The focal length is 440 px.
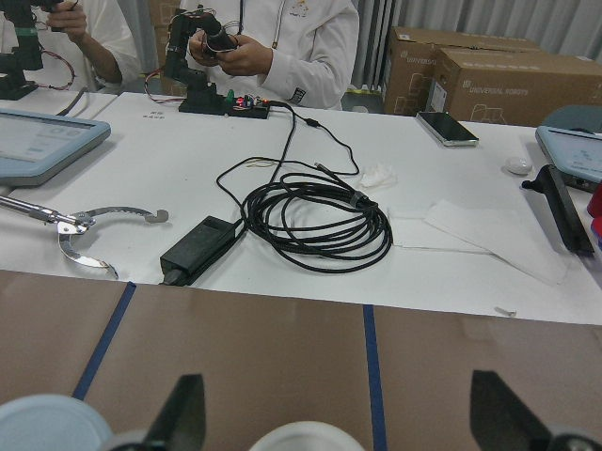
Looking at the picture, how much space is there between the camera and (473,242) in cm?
65.5

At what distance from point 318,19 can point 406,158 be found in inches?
24.42

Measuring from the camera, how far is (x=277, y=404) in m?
0.348

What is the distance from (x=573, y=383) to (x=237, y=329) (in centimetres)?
30.0

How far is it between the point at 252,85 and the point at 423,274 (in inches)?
32.93

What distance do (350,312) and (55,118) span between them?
0.709 meters

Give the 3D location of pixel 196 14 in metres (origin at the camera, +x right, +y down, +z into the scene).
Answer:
(-0.234, -0.464, 0.959)

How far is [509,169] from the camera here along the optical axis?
2.758ft

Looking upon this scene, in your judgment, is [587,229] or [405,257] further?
[587,229]

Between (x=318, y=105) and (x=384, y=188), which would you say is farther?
(x=318, y=105)

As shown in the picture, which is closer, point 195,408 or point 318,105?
point 195,408

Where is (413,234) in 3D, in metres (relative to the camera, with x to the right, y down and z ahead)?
(0.167, 0.013, 0.662)

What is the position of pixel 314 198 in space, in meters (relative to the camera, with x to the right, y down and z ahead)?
(0.018, -0.042, 0.690)

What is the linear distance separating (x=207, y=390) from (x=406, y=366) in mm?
171

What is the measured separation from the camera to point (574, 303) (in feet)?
1.854

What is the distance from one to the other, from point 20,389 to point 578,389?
18.22 inches

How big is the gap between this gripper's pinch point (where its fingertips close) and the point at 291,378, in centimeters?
22.1

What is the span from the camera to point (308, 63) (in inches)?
48.05

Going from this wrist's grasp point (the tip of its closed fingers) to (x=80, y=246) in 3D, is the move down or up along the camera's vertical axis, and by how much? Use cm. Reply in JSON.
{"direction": "up", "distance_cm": 2.9}

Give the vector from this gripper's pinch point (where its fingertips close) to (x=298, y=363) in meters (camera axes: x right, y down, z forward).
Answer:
(-0.016, 0.062, 0.220)

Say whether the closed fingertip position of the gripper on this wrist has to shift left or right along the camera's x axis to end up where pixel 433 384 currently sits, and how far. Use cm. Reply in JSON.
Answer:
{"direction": "right", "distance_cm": 9.9}

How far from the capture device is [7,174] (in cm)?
66.5

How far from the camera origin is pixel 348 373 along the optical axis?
0.375 metres

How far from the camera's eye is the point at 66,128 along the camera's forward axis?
0.801 metres

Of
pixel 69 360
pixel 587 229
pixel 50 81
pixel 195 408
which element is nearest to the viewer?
pixel 195 408

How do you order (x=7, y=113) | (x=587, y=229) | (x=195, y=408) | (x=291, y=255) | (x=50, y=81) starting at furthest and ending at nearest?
(x=50, y=81) → (x=7, y=113) → (x=587, y=229) → (x=291, y=255) → (x=195, y=408)

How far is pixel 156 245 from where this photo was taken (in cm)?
60.7
